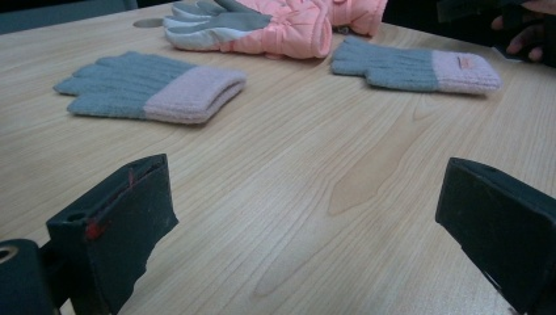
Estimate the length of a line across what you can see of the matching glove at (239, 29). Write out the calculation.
Actual span ≈ 18.9 cm
Edges: (165, 29), (331, 29)
Span in the image = 331 - 165 = 166 px
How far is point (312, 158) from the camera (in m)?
0.19
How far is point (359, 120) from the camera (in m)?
0.23
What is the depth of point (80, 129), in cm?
21.3
